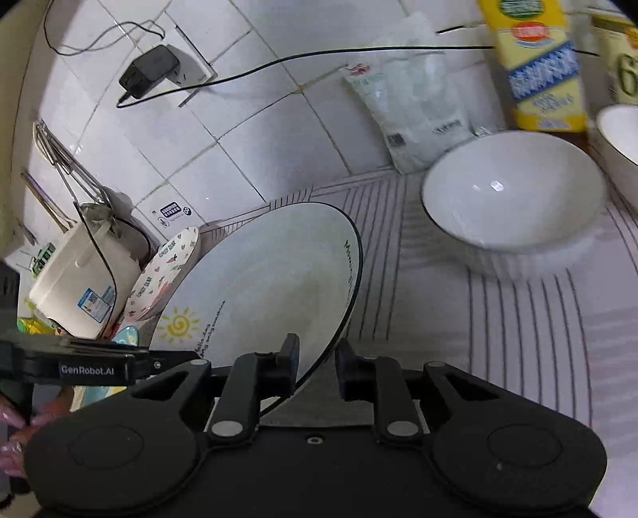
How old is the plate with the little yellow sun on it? Can't tell from the photo.
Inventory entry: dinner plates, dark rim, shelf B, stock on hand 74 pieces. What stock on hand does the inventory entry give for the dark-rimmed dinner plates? The entry gives a stock of 74 pieces.
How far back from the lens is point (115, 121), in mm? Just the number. 361
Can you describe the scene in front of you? You are looking at a kitchen counter with a striped surface and a white tiled wall behind it. Your black gripper is at a large plate with a dark rim, with white bowls to the right and a white container holding utensils to the left. A black adapter is plugged into a wall socket, and a clear bag and a yellow package stand towards the back.
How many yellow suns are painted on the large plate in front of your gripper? There is one yellow sun on the plate.
